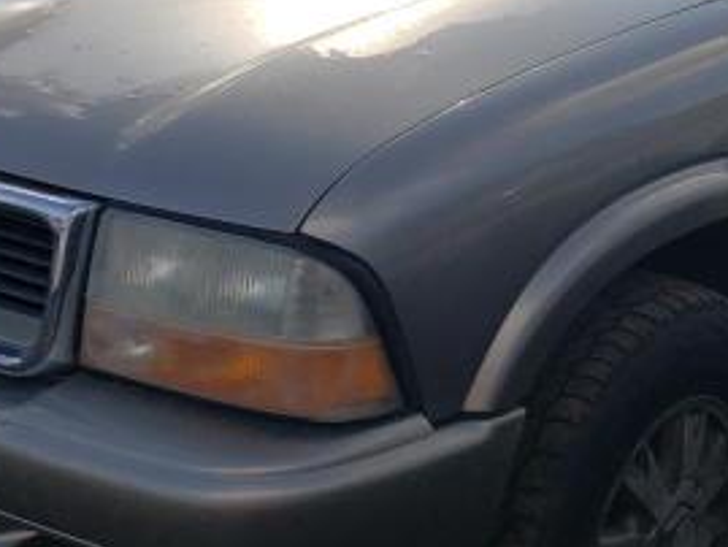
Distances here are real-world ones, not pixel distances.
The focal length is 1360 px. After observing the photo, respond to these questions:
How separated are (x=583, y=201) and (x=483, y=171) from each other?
0.20m

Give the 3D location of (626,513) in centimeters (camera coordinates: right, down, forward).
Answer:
(43, 40, 227)

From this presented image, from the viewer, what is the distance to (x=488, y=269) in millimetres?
1917

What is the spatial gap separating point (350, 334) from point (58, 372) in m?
0.44

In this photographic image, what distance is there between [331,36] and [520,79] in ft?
1.14

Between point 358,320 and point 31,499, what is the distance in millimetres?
513

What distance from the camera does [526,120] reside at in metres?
2.00

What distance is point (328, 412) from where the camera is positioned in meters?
1.87

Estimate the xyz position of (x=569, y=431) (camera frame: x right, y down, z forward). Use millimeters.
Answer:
(308, 236, 2046)

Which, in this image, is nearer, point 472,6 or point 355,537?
point 355,537

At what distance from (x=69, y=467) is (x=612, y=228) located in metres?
0.84

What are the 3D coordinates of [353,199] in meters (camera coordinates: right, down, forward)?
(-0.01, -0.10, 1.84)

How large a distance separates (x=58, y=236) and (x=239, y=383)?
34cm

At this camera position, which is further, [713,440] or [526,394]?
[713,440]

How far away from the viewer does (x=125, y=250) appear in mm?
1940

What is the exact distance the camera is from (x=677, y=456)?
7.63 feet

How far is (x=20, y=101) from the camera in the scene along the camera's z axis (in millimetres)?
2145

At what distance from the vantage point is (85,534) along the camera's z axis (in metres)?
1.93

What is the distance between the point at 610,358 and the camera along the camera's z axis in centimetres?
209

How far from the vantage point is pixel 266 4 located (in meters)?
2.44

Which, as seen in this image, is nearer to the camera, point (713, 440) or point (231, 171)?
point (231, 171)
